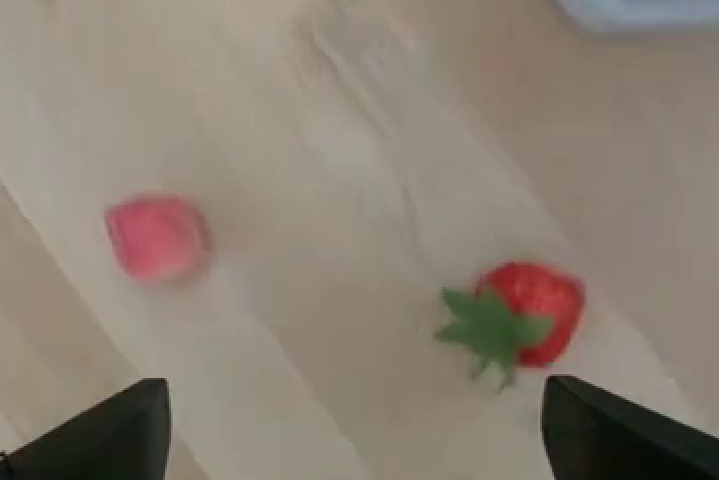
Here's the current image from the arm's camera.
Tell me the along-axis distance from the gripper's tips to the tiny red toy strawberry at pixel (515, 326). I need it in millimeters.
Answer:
roughly 69 millimeters
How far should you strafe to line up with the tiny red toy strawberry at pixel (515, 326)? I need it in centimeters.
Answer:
5.1 centimeters to the right
